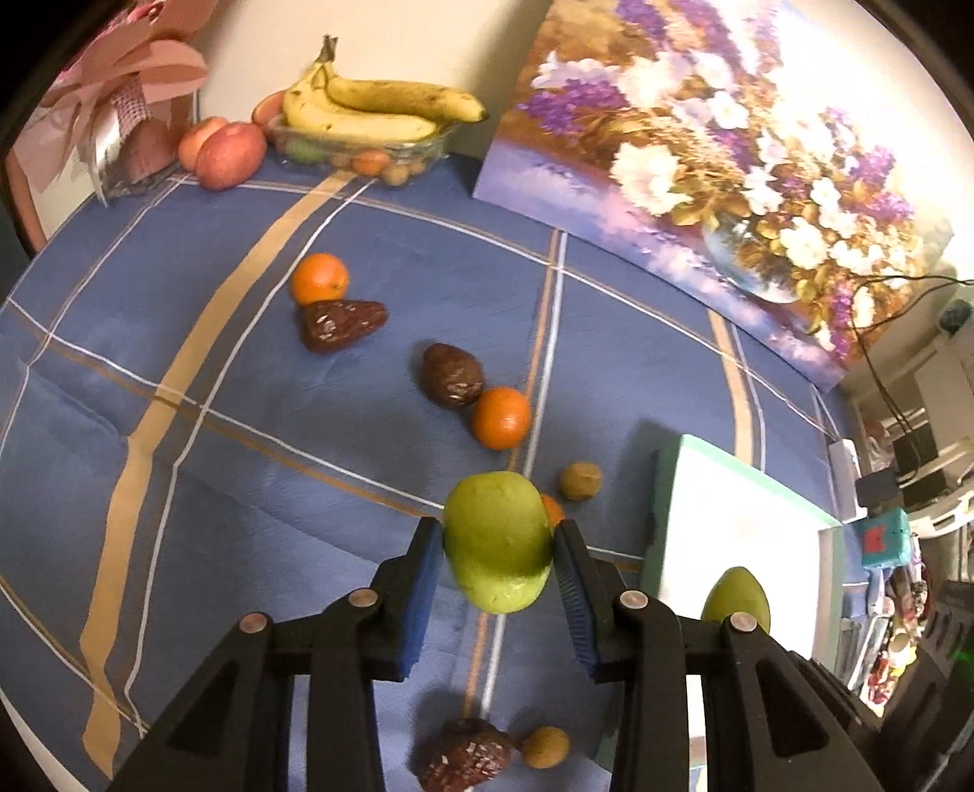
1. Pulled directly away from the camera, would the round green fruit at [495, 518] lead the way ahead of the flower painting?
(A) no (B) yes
(A)
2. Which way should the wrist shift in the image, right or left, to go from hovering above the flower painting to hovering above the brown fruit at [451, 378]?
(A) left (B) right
(A)
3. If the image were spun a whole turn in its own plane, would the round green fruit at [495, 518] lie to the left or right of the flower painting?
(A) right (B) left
(B)
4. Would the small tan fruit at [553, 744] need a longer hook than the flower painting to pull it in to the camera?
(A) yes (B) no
(B)
